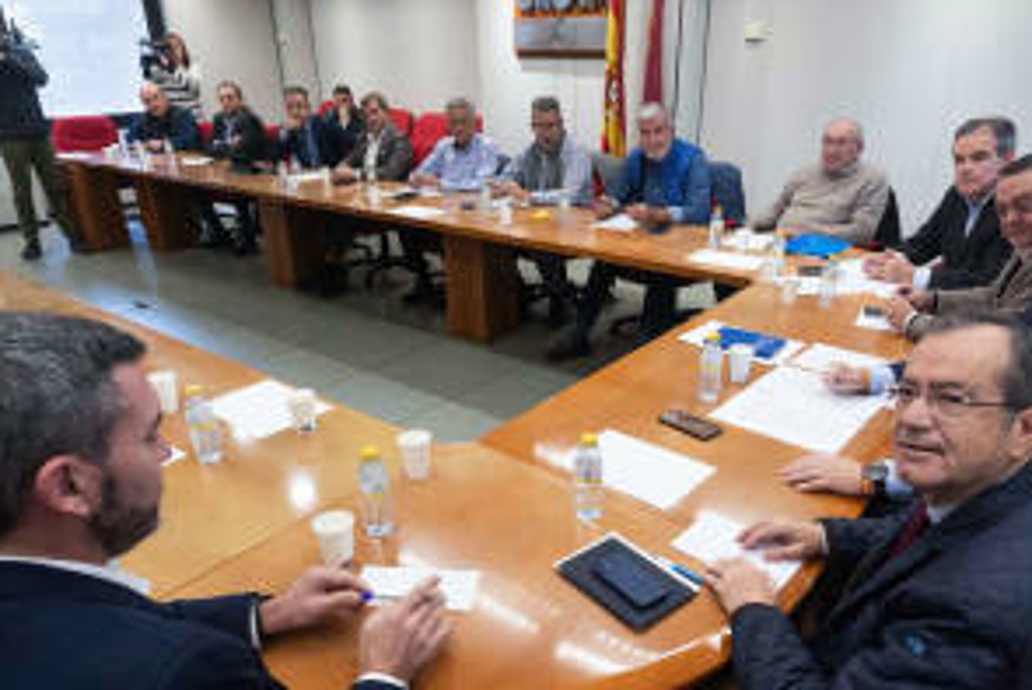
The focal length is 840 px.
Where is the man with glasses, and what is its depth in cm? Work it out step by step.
Pixel: (550, 187)
Edges: (547, 99), (557, 323)
Size in pixels = √((557 - 547)² + (323 - 99)²) = 224 px
Actual size ≈ 121.9 cm
Distance = focal length × actual size / size in pixels = 840 × 121.9 / 224 = 457.1 cm
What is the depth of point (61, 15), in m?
6.714
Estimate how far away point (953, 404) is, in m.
1.515
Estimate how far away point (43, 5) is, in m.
6.601
